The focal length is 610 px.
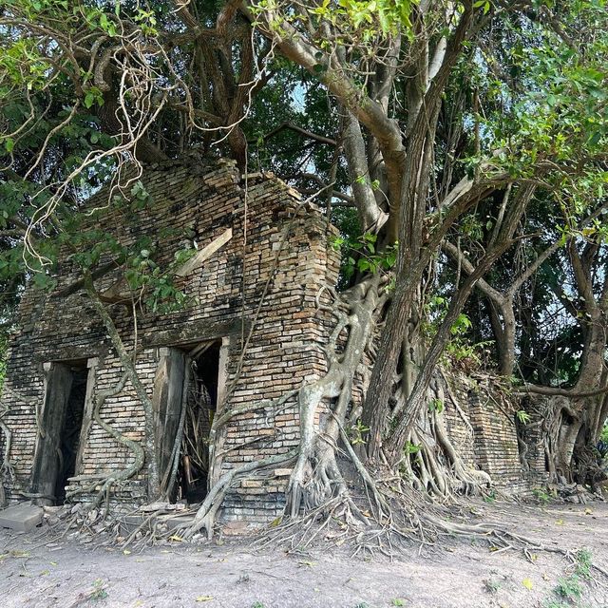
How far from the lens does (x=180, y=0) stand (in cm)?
615

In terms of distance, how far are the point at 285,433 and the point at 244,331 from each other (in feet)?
4.40

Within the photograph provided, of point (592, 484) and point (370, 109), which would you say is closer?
point (370, 109)

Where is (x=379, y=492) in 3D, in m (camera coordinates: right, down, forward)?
(0.75, 1.86, 5.97)

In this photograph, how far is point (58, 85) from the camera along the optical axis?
8.53m

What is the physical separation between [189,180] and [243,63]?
1.72 metres

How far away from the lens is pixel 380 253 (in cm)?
779

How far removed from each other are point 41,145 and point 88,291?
2800 millimetres

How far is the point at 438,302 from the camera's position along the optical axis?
8406 mm

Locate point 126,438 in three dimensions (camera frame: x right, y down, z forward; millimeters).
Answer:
(-2178, 1652, 7438)

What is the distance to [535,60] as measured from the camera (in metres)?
6.70

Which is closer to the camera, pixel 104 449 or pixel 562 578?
pixel 562 578

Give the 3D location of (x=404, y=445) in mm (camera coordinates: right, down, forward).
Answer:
(1177, 1657, 7105)

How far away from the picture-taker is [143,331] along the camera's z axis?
7855mm

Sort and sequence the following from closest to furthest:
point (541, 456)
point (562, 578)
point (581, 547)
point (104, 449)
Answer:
point (562, 578), point (581, 547), point (104, 449), point (541, 456)

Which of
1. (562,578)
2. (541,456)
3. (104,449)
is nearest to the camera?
(562,578)

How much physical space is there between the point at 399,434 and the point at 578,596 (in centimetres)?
264

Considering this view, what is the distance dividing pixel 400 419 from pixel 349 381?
885mm

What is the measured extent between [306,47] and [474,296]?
8.55 metres

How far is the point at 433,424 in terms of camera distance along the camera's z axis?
8453 mm

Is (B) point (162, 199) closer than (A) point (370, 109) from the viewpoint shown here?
No

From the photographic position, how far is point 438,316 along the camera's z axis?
955 centimetres

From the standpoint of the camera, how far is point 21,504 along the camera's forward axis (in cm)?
774
